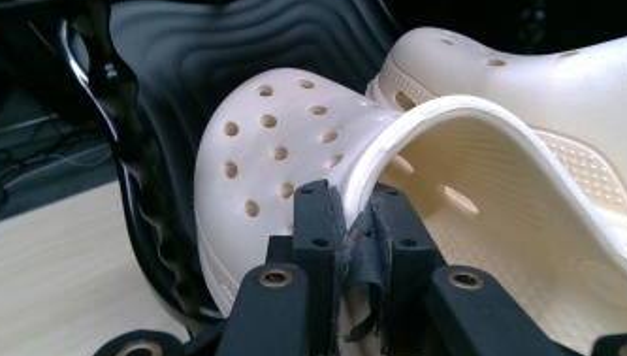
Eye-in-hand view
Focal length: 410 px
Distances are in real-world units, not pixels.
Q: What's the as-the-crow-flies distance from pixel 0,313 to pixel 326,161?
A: 0.386 m
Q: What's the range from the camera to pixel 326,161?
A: 0.127 m
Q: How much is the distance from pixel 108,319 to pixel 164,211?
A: 0.225 m
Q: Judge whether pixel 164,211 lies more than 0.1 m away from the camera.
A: Yes
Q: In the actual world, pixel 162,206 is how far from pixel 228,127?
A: 0.045 m
